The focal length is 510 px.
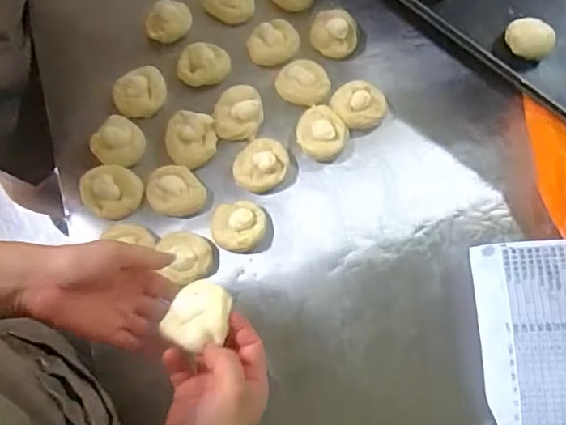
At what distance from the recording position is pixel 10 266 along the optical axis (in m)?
0.375

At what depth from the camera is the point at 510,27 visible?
58.2cm

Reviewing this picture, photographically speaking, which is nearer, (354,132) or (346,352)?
(346,352)

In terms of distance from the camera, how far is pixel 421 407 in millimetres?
532

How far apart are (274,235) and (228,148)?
114 millimetres

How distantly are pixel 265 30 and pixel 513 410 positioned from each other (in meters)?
0.496

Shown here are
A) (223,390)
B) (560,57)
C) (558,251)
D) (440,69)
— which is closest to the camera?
(223,390)

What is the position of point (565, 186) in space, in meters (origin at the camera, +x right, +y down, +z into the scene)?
(0.303, -0.028, 0.545)

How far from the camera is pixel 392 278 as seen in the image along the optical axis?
55.9 cm

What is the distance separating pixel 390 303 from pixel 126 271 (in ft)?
0.922

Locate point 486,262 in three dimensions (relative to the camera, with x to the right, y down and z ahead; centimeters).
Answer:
(21.3, 5.3, 53.2)

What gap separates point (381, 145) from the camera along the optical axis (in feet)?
2.024

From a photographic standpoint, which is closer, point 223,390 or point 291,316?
point 223,390

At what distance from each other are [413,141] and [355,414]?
12.83 inches

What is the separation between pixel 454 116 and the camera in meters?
0.662

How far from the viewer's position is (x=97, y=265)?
0.400 meters

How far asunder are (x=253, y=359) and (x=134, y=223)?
0.238 m

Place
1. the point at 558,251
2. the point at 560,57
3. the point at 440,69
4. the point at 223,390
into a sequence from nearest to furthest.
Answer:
the point at 223,390 → the point at 558,251 → the point at 560,57 → the point at 440,69

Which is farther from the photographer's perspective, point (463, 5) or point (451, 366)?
point (463, 5)

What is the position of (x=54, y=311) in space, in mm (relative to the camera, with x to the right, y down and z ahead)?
(-174, 75, 390)

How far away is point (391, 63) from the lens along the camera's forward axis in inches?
26.19

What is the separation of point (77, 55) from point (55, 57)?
0.027m

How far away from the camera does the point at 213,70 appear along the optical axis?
610mm
